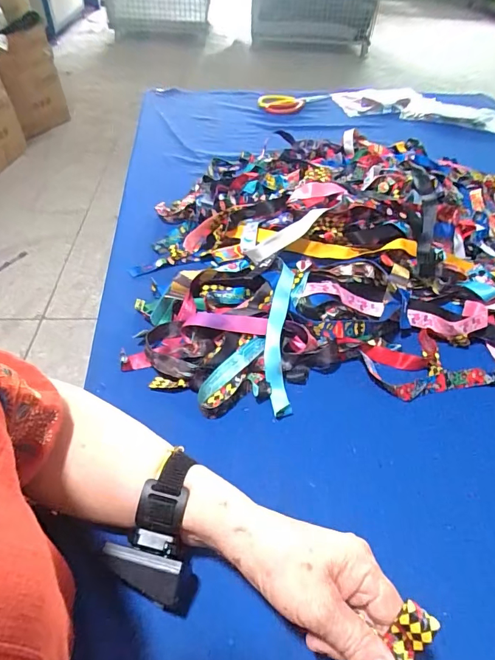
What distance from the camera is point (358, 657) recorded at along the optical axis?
26.2 centimetres

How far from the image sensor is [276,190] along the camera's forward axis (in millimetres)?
678

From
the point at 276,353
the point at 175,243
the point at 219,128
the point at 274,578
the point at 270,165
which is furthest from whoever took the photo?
the point at 219,128

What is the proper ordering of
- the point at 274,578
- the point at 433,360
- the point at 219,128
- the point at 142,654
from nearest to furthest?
the point at 274,578, the point at 142,654, the point at 433,360, the point at 219,128

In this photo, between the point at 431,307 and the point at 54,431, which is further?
the point at 431,307

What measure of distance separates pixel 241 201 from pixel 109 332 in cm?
30.9

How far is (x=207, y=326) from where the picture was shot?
49.7cm

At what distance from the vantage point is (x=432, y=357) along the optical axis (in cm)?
52.7

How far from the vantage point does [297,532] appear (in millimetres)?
294

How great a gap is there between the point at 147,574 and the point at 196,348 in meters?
0.24

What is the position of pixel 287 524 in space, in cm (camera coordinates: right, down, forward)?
(3.0, 14.5, 30.2)

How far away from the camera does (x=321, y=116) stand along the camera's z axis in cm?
118.3

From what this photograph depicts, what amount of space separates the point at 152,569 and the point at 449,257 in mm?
565

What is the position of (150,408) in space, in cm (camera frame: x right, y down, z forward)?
(-10.7, 8.6, 45.0)

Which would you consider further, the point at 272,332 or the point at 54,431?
the point at 272,332

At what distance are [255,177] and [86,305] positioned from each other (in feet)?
3.90

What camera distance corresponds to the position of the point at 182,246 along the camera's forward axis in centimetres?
64.5

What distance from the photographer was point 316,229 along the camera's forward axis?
1.892 feet

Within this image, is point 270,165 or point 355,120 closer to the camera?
point 270,165

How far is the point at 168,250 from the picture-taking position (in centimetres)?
64.7

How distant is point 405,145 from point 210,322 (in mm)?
775

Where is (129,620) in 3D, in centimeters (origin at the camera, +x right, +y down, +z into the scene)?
(-9.3, 22.8, 31.9)

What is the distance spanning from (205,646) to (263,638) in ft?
0.15
